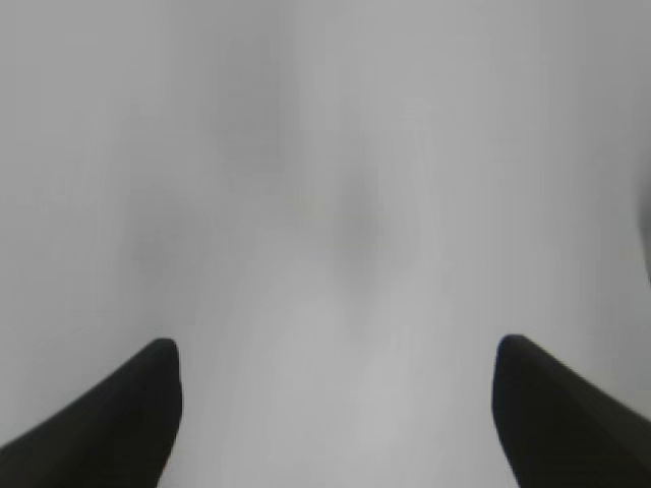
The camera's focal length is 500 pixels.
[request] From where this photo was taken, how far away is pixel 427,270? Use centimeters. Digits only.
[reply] 29.4
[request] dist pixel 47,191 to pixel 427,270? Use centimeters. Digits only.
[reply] 24.6
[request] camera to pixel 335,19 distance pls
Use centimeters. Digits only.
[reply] 31.4
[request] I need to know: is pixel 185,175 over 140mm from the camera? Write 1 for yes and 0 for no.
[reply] 1
